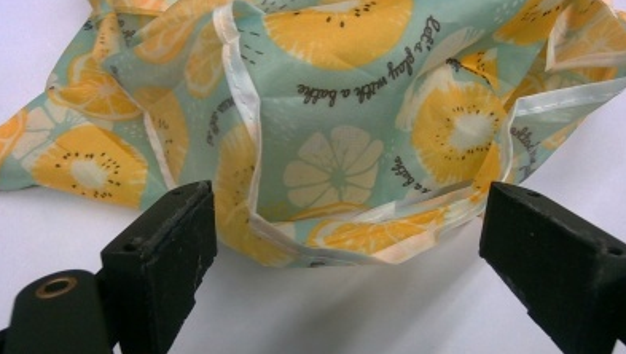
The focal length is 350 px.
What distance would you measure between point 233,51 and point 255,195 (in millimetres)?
42

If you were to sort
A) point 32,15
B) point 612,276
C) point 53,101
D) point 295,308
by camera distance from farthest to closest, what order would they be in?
point 32,15
point 53,101
point 295,308
point 612,276

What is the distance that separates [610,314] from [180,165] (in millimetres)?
130

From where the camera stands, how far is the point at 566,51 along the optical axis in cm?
15.5

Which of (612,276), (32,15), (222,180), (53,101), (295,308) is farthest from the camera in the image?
(32,15)

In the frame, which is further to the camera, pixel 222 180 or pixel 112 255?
pixel 222 180

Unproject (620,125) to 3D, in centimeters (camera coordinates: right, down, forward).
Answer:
(15.8, -2.7, 17.4)

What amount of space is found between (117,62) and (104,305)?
0.351 feet

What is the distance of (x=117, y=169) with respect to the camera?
145 mm

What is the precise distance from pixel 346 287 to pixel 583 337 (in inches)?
3.34

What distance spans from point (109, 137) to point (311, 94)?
3.91 inches

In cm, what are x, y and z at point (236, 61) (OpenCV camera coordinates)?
(-2.2, -3.3, 10.0)

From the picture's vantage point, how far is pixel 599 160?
0.541ft

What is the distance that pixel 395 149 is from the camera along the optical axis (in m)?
0.144

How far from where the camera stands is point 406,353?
129 millimetres

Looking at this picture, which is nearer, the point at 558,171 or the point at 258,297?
the point at 258,297

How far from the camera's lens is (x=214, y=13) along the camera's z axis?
0.105 meters

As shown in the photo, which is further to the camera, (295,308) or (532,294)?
(295,308)

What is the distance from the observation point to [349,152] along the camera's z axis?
12.2 centimetres

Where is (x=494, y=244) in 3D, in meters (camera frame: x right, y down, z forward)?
(0.048, 0.018, 0.091)

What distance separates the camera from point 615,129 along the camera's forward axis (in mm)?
172

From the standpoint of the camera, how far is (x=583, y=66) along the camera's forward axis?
5.66 inches

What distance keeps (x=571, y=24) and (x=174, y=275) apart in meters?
0.197
